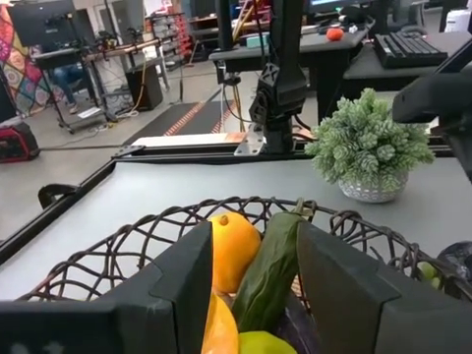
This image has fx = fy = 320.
the green chili @ (268, 270) left-right offset relative to the gripper - 0.9in right.
fingertip-to-lemon @ (232, 245) distance - 6.0in.
the green chili @ (268, 270) forward distance from tips along the tool axis - 4.3in.
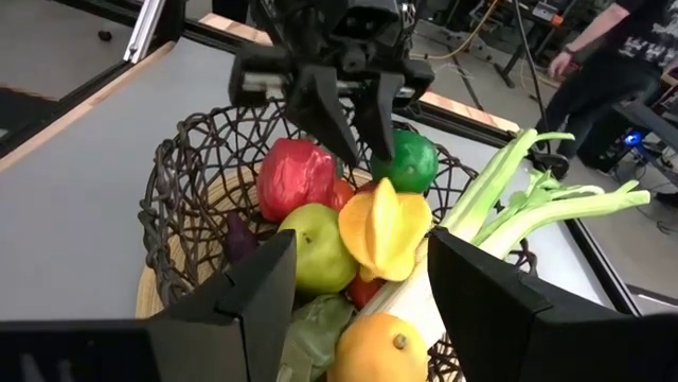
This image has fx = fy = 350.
the yellow-green fruit @ (316, 249) left-right offset relative to the gripper - 1.0in left.
fingertip-to-yellow ridged fruit @ (387, 225) distance - 5.7in.
the yellow-green fruit @ (316, 249) forward distance from tips along the tool axis - 5.2in.
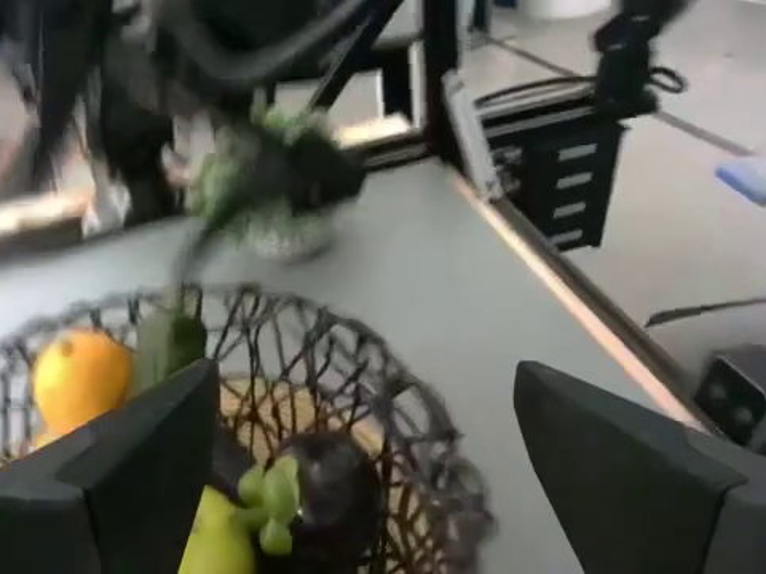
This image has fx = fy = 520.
the green chili @ (171, 342) left-right offset relative to the gripper - 3.7in left.
the green chili @ (171, 342) forward distance from tips along the tool axis - 6.3in.
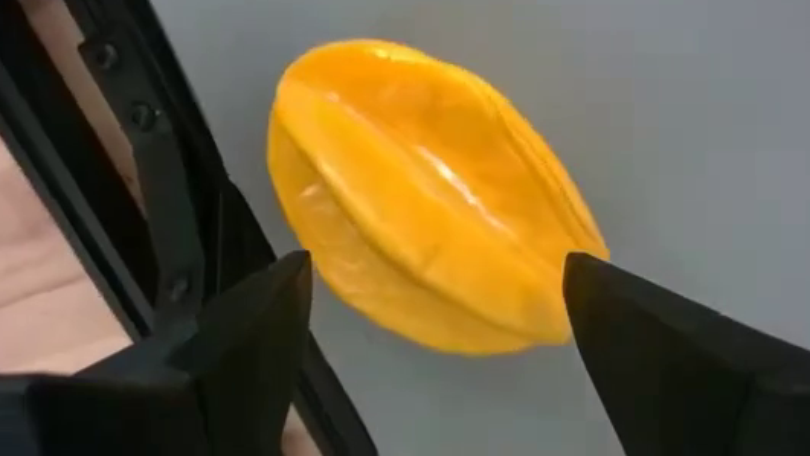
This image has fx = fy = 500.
the yellow fruit @ (427, 197) left-right offset relative to the gripper - 0.1in left.
the yellow fruit @ (427, 197) forward distance from tips along the tool axis - 0.5in.
